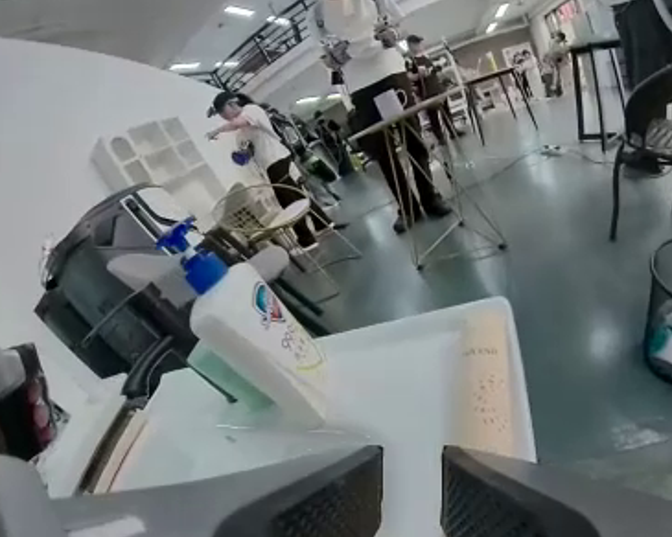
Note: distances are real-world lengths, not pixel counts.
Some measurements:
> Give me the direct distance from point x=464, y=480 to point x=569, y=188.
Roughly 165.1 centimetres
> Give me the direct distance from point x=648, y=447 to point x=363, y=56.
Roughly 177.2 centimetres
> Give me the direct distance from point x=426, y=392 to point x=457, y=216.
Roughly 147.6 centimetres
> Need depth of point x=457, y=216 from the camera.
Roughly 148.0 centimetres
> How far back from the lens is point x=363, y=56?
Roughly 122.4 centimetres
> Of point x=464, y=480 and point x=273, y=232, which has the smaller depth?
Point x=464, y=480
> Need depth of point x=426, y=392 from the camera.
Roughly 19.9 centimetres
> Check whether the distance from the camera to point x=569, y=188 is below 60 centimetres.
No
